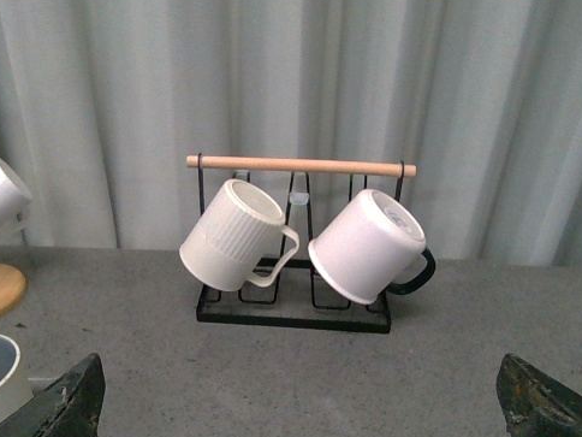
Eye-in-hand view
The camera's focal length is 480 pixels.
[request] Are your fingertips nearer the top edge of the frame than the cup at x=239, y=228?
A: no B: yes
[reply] A
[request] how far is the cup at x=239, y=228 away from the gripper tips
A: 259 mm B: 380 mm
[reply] B
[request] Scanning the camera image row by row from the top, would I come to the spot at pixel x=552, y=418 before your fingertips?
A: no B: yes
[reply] A
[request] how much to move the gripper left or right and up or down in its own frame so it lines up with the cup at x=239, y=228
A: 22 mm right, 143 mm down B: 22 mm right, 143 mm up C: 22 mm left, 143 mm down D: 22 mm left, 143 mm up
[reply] C
